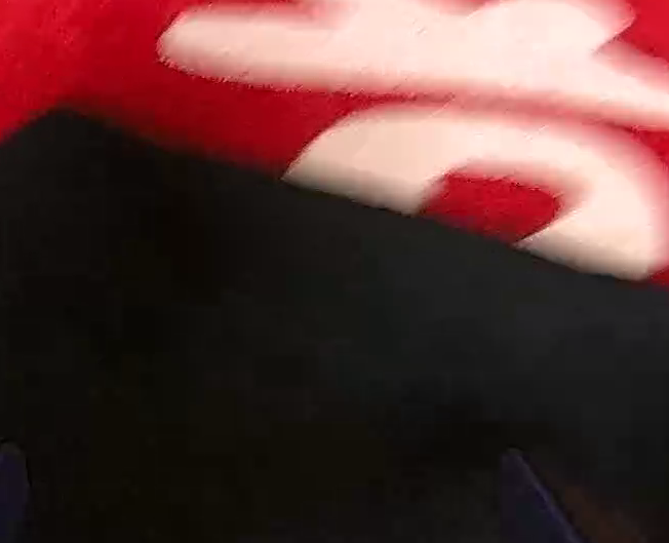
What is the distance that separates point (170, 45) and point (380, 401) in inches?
5.13

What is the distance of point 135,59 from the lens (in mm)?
188

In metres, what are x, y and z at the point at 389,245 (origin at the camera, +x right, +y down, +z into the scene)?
(0.013, -0.006, 0.149)

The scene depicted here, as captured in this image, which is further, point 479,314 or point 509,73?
point 509,73

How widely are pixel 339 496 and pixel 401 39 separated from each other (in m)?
0.146

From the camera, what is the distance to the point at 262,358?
136 millimetres

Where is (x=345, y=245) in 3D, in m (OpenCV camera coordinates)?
(0.003, -0.006, 0.147)

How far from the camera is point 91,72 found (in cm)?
18.6

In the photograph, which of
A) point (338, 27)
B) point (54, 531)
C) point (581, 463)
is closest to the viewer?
point (54, 531)

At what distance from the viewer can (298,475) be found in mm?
129

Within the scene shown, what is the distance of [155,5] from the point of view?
0.196 m

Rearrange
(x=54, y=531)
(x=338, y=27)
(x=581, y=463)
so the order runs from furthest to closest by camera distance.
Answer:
(x=338, y=27)
(x=581, y=463)
(x=54, y=531)

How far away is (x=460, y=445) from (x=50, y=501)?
90mm

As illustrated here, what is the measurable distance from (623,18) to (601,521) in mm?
210

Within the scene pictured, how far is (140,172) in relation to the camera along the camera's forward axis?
143 millimetres

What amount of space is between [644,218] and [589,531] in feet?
0.429

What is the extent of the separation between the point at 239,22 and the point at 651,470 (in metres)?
0.181

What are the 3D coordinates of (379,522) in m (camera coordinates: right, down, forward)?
(0.010, 0.054, 0.128)

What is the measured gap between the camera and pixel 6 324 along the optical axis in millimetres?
129

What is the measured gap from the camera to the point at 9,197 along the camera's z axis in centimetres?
13.8

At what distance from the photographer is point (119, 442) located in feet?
0.411

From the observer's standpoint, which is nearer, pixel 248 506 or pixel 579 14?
pixel 248 506
